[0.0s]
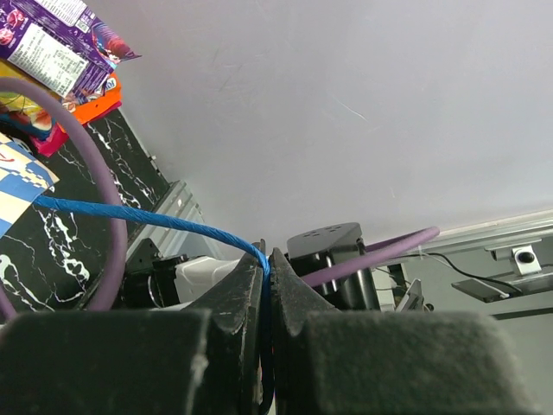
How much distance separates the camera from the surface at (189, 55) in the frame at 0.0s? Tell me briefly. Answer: 57.8 centimetres, roughly.
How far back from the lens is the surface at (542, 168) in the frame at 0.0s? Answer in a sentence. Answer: That's 61.3 centimetres.
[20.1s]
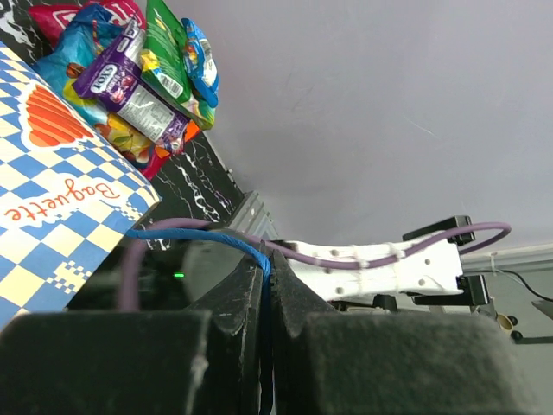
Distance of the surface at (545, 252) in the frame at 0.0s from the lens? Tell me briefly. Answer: About 66.9 centimetres.
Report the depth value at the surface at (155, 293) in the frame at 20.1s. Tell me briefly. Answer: 23.7 centimetres.
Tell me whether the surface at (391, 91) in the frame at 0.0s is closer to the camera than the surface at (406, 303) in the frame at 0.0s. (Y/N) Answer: Y.
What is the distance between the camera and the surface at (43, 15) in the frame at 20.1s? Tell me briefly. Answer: 41.5 centimetres from the camera.
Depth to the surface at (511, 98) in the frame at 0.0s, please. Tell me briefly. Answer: 55.1 centimetres or so.
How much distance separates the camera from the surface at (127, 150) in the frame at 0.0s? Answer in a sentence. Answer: The surface at (127, 150) in the frame at 0.0s sits about 60.2 centimetres away.
